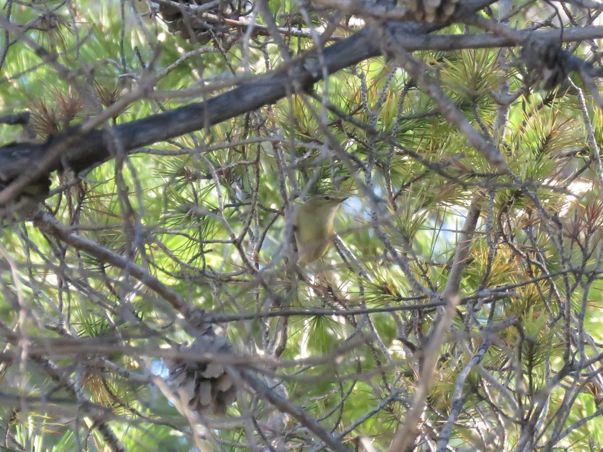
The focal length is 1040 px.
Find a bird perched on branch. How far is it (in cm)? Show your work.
Position in the image: (315, 227)
Edges: (302, 265), (326, 195)
Apparent span = √((326 - 302)² + (265 - 195)²) = 74 px
True span ≈ 7.0 cm
Distance from the camera = focal length × true span / apparent span = 1040 × 7.0 / 74 = 98.4 cm
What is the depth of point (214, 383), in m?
0.632
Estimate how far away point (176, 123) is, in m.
0.599
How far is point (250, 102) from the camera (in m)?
0.598
